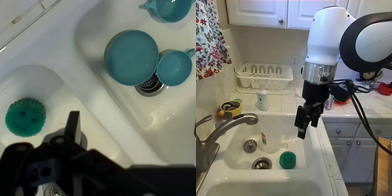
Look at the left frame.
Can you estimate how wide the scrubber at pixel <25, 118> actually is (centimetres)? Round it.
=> 10 cm
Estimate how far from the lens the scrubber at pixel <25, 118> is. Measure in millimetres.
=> 548 mm
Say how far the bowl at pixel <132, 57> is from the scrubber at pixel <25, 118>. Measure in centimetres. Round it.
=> 32 cm
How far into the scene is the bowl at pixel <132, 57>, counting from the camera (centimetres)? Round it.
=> 57 cm
